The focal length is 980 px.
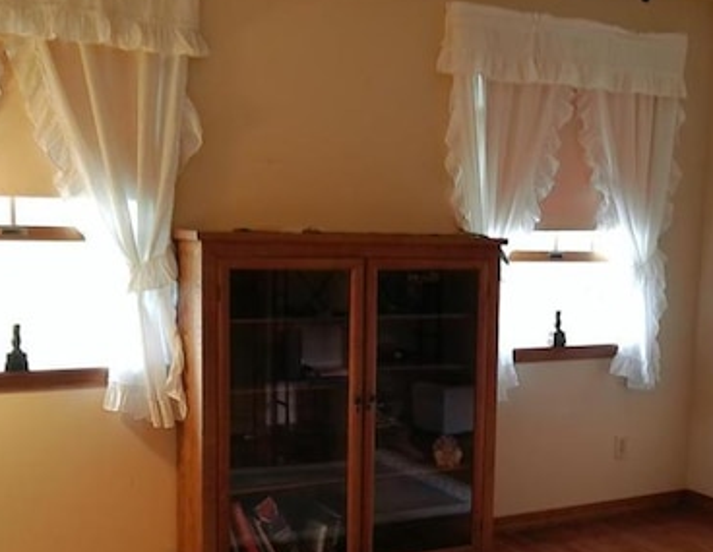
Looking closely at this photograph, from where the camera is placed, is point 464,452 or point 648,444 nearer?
point 464,452

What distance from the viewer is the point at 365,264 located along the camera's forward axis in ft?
11.8

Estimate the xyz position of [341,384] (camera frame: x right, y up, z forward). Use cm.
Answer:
(-5, -41, 366)

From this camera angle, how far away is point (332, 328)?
12.0 feet

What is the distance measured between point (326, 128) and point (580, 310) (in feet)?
5.15

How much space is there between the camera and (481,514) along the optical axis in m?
3.92

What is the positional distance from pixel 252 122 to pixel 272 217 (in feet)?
1.18

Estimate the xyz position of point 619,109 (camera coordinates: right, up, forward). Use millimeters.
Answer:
(1188, 751, 4434)

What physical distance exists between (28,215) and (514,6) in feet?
7.06

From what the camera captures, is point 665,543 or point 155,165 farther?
point 665,543

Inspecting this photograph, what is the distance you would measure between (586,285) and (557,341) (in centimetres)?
34

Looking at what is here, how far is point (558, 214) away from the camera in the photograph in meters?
4.42

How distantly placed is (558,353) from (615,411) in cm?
47

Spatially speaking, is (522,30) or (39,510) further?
(522,30)

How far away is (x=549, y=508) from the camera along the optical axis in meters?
4.50

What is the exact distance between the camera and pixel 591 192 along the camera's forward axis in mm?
4481

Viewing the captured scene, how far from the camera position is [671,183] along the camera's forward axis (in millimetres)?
4630

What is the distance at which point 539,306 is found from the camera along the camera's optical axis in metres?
4.53

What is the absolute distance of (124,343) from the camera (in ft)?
11.6

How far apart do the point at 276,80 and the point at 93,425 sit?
1448 millimetres

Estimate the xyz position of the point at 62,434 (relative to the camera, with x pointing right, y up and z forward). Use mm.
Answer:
(-1051, -573, 3559)
